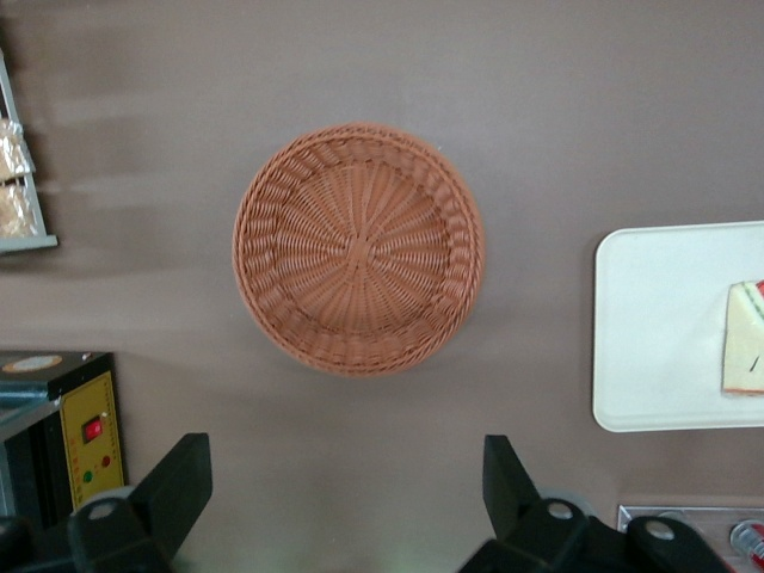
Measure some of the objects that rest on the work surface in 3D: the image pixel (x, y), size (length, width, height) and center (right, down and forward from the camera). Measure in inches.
round wicker basket: [358, 247], [11.2, 11.1, 2.4], [-1.1, -1.5, 22.1] in

